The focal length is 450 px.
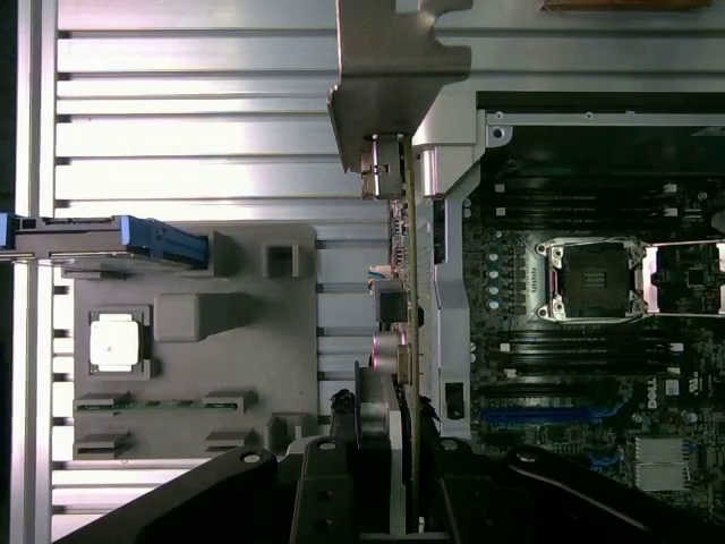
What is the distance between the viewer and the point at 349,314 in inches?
16.12

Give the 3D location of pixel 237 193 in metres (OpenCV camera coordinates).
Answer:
(-0.115, -0.078, 0.412)

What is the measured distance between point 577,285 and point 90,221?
14.64 inches

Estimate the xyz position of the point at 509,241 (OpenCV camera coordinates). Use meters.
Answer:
(0.129, -0.031, 0.390)

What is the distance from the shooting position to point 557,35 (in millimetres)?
417

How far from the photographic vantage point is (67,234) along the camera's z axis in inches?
10.01

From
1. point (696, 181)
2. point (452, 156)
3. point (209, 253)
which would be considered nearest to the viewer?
point (452, 156)

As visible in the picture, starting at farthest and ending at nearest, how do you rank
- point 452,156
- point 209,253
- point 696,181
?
point 696,181, point 209,253, point 452,156

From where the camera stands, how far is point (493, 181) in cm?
38.6

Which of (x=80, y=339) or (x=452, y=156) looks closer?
(x=452, y=156)

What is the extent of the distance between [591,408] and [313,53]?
40.7 cm

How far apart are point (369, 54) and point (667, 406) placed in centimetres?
43.0

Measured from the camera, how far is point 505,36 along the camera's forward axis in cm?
41.7

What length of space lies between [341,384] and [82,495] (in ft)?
0.847

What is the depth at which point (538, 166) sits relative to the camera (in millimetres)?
353

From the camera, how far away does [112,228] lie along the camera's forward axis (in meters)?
0.254

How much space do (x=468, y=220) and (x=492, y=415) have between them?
0.560ft

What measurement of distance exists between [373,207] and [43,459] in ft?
1.246

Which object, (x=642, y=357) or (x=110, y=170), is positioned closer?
(x=642, y=357)

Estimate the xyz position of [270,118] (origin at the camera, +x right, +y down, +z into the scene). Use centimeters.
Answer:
(-8.5, -14.8, 41.4)

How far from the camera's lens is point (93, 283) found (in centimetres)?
40.0

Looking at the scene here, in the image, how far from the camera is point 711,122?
244mm

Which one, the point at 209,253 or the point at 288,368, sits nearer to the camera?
the point at 209,253
